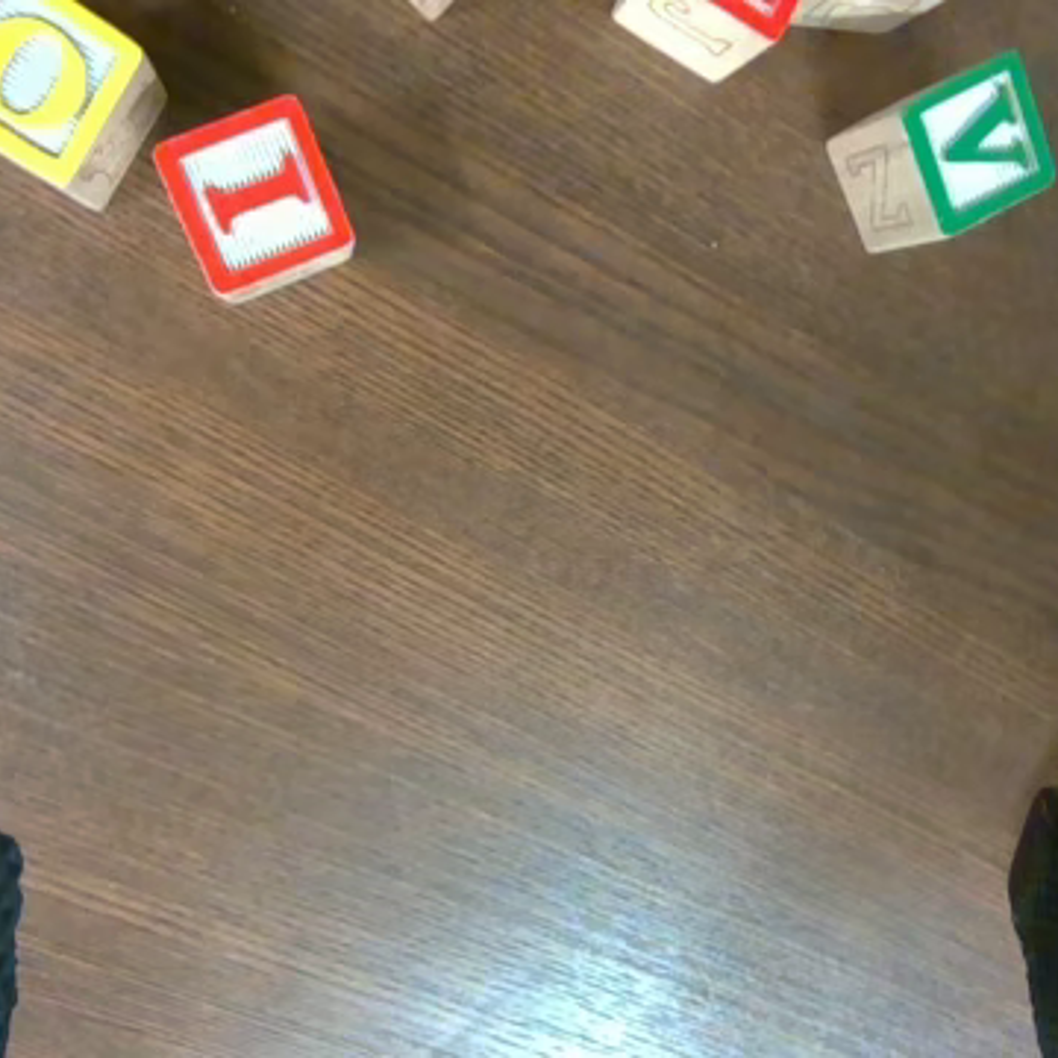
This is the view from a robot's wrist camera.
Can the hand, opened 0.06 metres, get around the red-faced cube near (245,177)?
Yes.

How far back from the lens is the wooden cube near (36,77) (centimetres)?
The wooden cube near (36,77) sits about 17.3 centimetres away.

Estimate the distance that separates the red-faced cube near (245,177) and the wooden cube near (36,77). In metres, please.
Close to 0.040 metres.

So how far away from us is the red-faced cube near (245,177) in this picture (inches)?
Maybe 7.1 inches.

